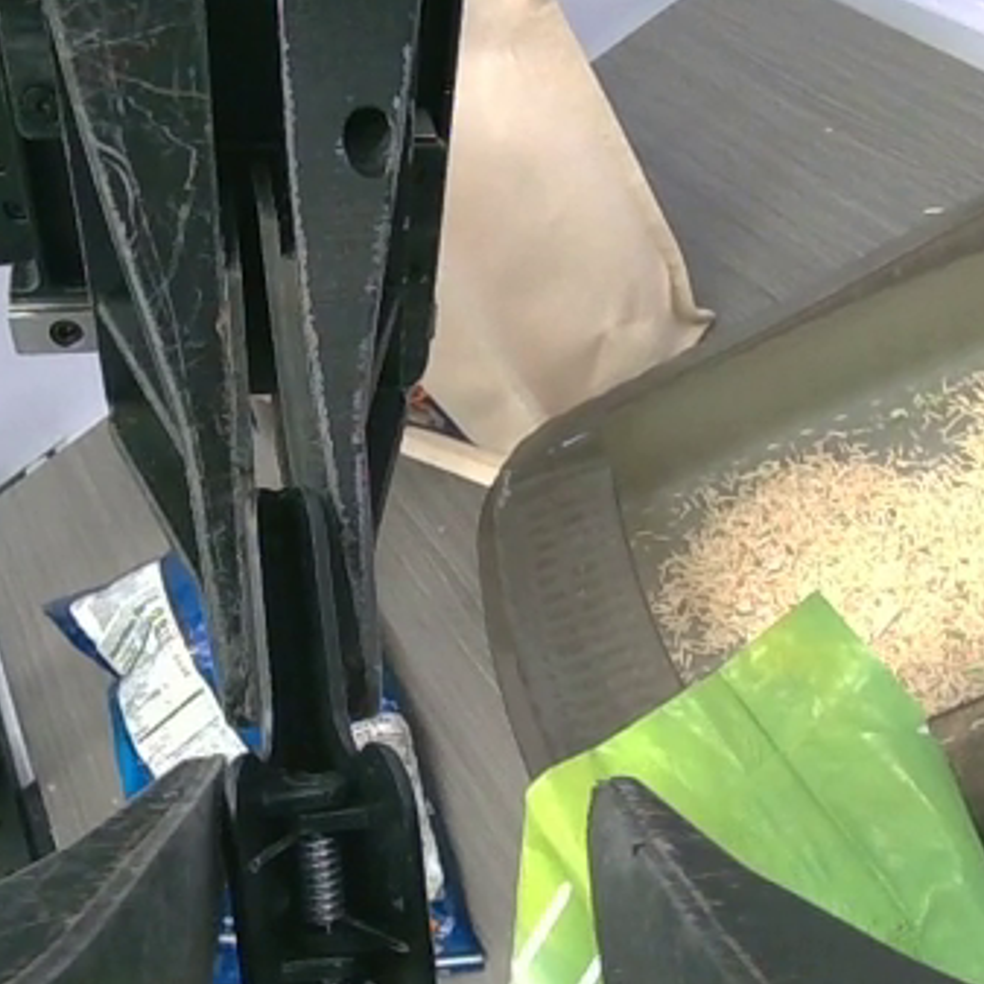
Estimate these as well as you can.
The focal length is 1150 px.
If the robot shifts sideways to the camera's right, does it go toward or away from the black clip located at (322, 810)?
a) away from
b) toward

a

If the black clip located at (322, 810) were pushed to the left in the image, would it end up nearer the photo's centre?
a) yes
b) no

b

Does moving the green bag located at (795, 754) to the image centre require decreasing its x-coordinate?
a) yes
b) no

a

